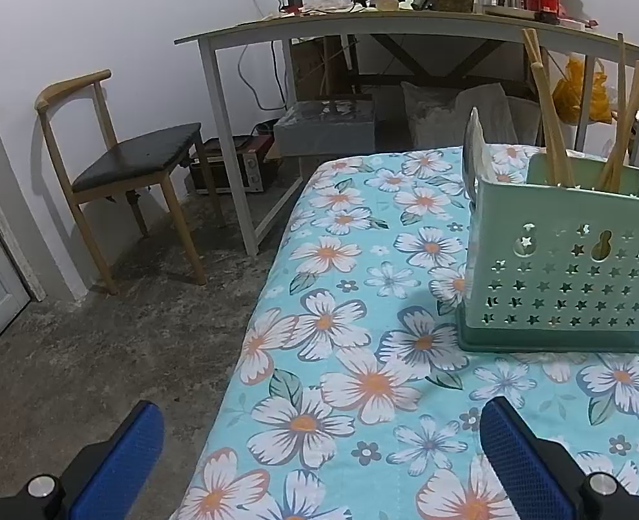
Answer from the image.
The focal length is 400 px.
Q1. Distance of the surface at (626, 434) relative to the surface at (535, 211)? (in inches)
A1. Looks like 6.9 in.

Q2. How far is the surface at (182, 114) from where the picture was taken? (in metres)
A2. It's 1.641 m away.

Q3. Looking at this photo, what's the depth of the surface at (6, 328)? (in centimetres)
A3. Approximately 114.9 cm.

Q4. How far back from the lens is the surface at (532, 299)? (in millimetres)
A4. The surface at (532, 299) sits about 258 mm away.

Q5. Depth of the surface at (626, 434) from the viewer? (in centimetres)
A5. That's 19.9 cm.

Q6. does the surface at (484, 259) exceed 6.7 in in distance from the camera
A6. Yep

